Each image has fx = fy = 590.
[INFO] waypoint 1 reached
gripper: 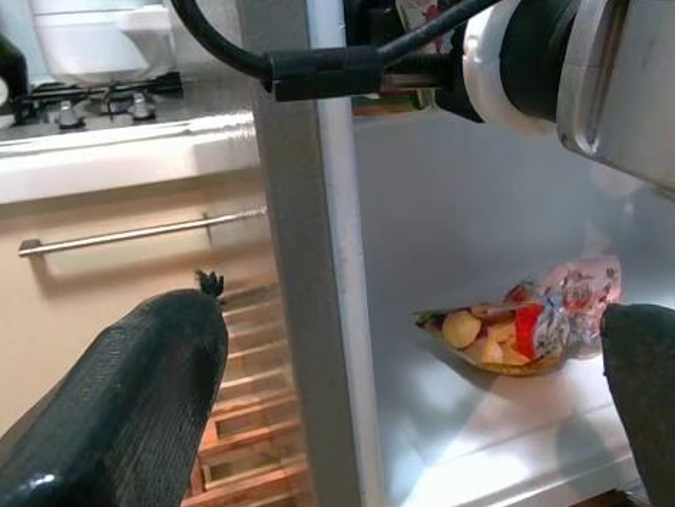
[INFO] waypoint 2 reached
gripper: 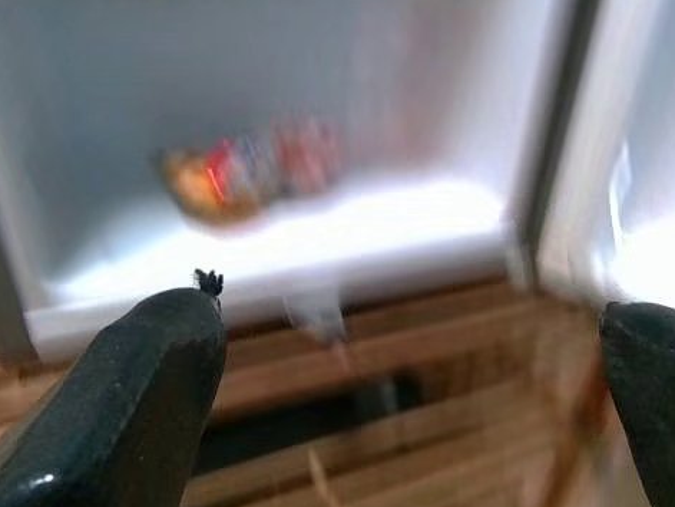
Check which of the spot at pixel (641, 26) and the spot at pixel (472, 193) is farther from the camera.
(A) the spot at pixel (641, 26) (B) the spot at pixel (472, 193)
(B) the spot at pixel (472, 193)
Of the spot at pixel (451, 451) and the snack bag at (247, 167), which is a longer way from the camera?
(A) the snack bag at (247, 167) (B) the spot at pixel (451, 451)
(B) the spot at pixel (451, 451)
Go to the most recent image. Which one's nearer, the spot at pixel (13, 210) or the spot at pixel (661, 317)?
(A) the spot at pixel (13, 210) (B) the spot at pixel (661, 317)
(B) the spot at pixel (661, 317)
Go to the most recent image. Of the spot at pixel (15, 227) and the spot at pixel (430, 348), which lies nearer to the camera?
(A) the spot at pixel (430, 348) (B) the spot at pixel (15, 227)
(B) the spot at pixel (15, 227)
